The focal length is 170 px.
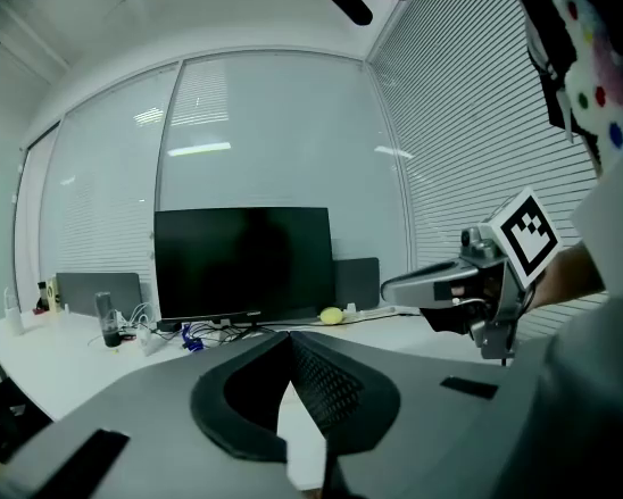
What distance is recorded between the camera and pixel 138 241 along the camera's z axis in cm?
60.1

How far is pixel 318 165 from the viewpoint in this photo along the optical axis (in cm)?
81.2

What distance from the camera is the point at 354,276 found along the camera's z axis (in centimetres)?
77.7

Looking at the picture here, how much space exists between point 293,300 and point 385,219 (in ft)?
2.099

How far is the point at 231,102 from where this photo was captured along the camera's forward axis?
723 millimetres

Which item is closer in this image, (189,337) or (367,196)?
(189,337)

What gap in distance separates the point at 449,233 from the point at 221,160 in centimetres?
113.5

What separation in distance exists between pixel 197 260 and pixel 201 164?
53.6cm

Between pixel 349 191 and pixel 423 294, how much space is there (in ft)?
2.576

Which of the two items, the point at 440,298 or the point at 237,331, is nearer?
the point at 440,298

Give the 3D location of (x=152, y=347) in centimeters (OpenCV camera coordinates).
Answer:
(-51.2, 33.1, 38.2)

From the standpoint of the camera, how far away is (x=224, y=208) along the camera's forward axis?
0.527m

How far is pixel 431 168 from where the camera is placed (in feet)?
2.410

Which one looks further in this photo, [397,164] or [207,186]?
[397,164]

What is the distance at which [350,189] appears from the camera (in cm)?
84.4

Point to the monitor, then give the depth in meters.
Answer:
[243, 265], 0.539 meters

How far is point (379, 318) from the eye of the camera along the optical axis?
2.341ft

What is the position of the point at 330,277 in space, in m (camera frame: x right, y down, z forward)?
(0.074, 0.111, 0.664)
